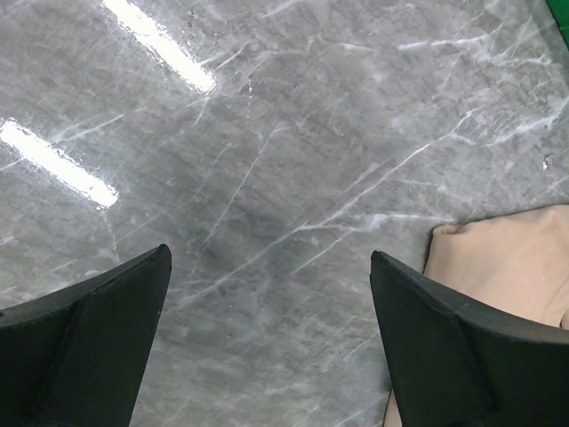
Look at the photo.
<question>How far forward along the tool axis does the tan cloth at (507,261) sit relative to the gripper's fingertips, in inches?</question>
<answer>The along-axis distance from the fingertips to the tan cloth at (507,261) works out to 4.2 in.</answer>
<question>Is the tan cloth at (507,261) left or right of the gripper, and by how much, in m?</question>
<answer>Measured left/right from the fingertips, the tan cloth at (507,261) sits 0.229 m to the right.</answer>
